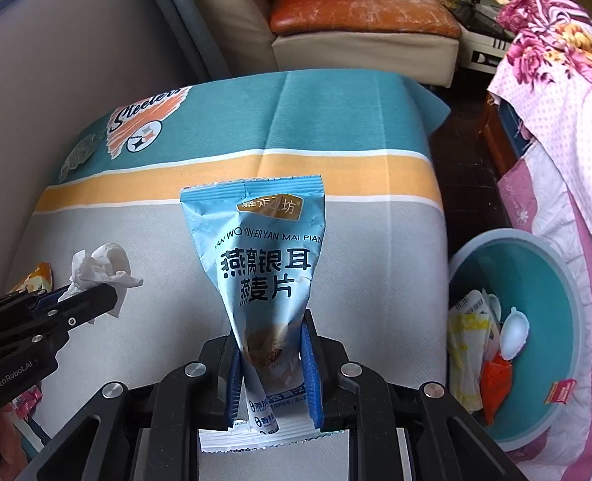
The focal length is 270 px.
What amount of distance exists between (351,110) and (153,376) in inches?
12.49

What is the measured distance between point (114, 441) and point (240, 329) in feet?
0.195

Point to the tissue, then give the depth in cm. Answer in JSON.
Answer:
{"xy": [104, 264], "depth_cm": 14.4}

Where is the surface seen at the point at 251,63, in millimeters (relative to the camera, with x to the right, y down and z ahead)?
(-138, -612, 792)

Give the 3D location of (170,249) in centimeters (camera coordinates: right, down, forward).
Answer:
(-11.4, 0.7, 22.9)

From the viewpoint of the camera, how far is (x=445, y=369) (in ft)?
0.515

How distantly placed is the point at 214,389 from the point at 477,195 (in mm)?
942

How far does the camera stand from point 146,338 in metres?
0.195

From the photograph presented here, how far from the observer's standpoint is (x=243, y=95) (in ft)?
1.012

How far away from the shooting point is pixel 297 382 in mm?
104

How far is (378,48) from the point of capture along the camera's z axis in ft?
2.267

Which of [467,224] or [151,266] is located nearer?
[151,266]

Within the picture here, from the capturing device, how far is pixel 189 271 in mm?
216

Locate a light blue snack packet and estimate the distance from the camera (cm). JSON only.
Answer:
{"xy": [262, 258], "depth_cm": 10.4}

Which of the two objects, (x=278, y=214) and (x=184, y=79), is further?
(x=184, y=79)

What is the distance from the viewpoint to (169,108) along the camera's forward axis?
331mm

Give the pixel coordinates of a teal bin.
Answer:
(545, 275)

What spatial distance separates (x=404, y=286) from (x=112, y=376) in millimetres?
258

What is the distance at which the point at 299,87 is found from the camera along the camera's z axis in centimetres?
29.9

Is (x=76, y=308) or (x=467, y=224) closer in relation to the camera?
(x=76, y=308)
